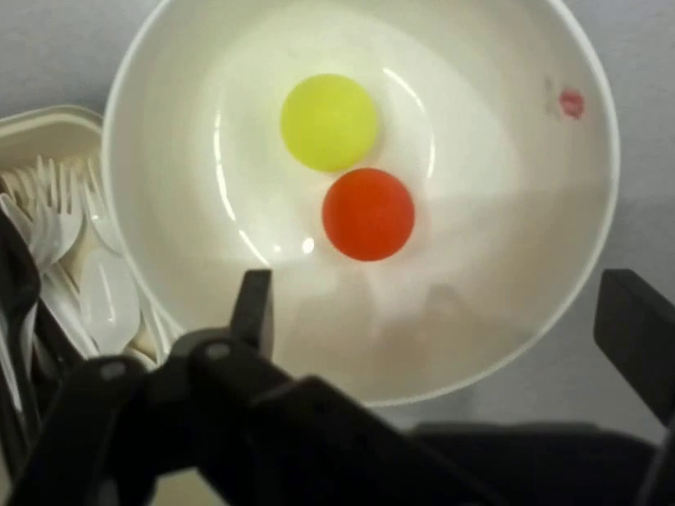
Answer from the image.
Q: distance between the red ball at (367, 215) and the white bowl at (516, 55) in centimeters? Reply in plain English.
The red ball at (367, 215) and the white bowl at (516, 55) are 9.2 cm apart.
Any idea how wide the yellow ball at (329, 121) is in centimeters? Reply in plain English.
To fit around the yellow ball at (329, 121), the fingers should spread 4.3 cm.
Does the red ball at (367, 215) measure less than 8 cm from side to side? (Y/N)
Y
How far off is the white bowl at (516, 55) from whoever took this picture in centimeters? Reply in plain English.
The distance from the camera to the white bowl at (516, 55) comes out to 21.8 cm.
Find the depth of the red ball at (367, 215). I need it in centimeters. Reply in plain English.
The distance between the lens and the red ball at (367, 215) is 27.0 cm.
